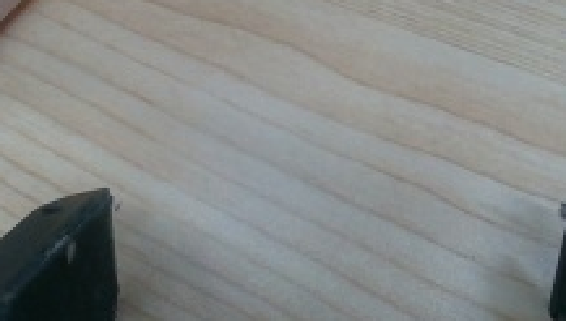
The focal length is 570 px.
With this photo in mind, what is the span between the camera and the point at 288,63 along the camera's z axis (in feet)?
0.450

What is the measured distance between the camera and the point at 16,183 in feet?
0.394

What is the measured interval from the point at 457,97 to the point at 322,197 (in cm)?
4.1

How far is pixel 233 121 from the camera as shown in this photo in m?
0.128

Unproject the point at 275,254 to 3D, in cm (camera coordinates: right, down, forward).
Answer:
(-0.2, 1.9, 11.1)

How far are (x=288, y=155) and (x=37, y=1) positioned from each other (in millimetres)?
79

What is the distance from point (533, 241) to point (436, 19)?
6.2 cm

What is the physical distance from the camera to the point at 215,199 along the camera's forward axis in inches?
4.65

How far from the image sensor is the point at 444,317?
0.104 meters

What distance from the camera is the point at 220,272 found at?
109mm

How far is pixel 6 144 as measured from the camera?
0.411 ft

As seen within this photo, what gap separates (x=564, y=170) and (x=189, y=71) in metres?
0.087

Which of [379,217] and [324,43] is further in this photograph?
[324,43]

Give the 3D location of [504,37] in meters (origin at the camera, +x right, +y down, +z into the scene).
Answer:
(0.054, -0.030, 0.141)

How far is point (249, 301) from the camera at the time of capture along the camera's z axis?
106 millimetres

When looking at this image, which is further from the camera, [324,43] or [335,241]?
[324,43]

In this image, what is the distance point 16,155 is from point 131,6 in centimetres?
4.9

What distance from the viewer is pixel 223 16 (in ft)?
0.476

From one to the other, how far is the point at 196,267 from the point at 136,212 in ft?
0.059

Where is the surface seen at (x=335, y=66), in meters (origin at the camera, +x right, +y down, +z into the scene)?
(0.012, -0.022, 0.137)
